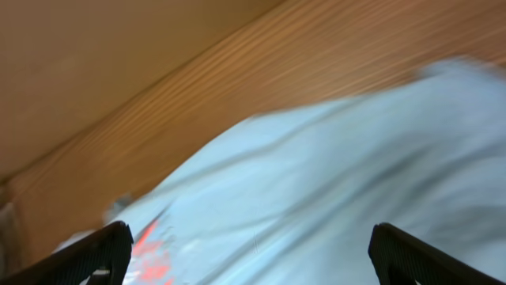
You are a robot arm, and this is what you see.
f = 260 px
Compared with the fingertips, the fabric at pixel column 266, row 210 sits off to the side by 0.7in to the right.
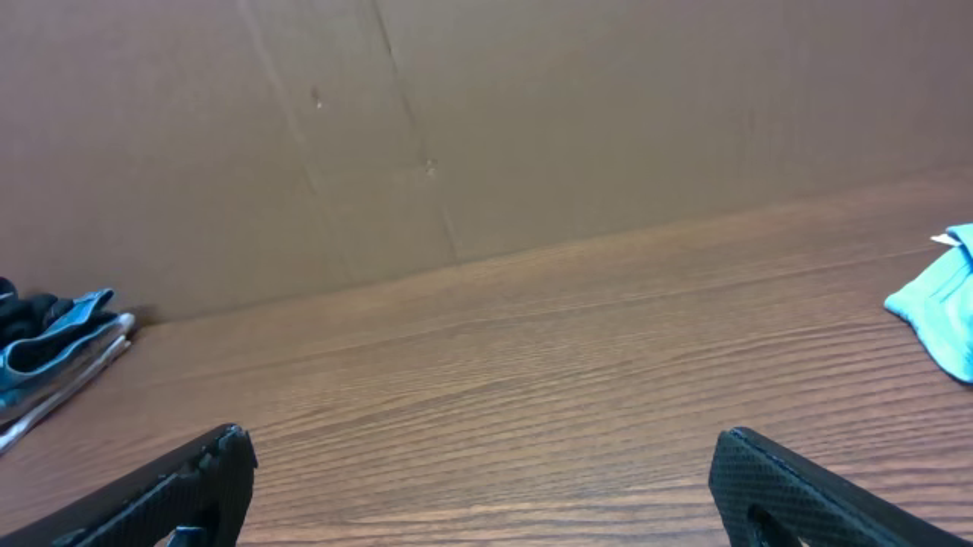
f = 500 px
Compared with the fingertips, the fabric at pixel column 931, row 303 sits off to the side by 12.7in to the right.
